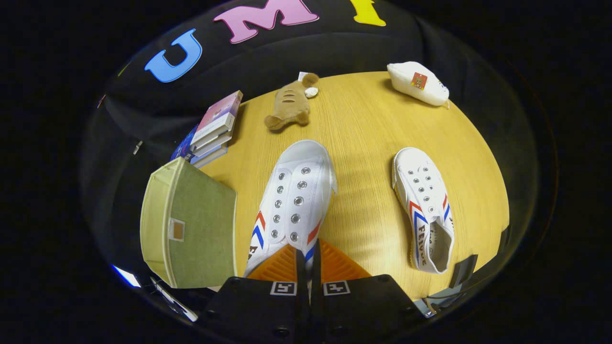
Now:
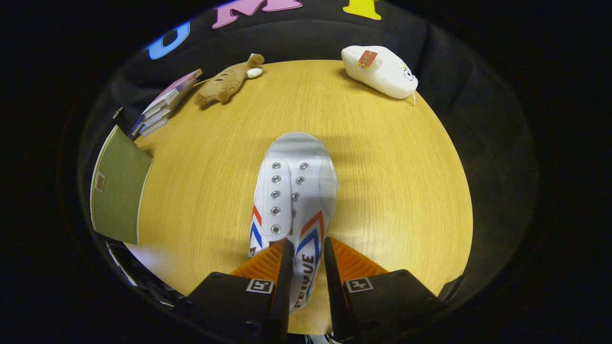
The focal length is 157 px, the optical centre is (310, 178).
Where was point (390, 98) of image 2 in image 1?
[432, 106]
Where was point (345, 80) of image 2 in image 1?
[395, 94]
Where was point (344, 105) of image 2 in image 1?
[411, 119]
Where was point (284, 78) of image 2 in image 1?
[344, 96]
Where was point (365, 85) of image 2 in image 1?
[412, 98]
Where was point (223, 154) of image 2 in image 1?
[345, 171]
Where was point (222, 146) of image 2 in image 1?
[338, 164]
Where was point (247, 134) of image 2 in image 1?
[357, 151]
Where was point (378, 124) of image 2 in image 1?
[438, 131]
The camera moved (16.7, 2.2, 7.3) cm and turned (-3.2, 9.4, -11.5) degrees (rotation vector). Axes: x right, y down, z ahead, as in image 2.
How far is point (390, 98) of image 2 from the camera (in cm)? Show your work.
Same point in image 1: (432, 106)
Lens distortion: too large to triangulate
Depth ≈ 28.2 cm
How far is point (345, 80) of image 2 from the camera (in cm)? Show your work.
Same point in image 1: (395, 94)
Lens distortion: too large to triangulate
Depth ≈ 32.3 cm
